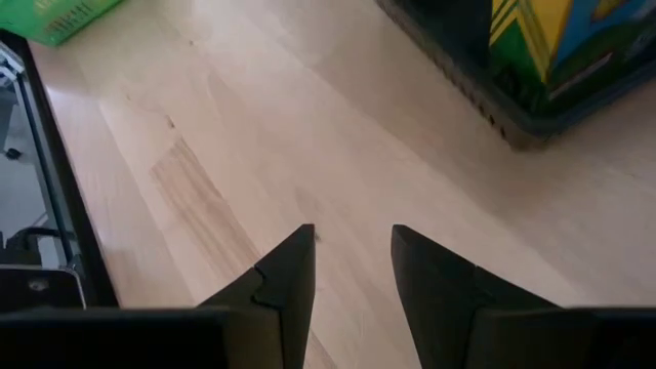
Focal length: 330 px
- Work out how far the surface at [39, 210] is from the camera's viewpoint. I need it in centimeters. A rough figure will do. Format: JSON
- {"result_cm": 26}
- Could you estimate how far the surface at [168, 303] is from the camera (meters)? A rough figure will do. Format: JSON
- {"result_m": 0.19}
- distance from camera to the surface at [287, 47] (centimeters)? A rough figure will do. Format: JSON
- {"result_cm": 22}
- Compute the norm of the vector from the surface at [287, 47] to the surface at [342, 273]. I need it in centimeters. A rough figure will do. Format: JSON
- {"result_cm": 15}
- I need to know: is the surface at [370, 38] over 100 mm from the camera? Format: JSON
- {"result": true}
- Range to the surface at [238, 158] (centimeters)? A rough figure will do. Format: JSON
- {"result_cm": 21}
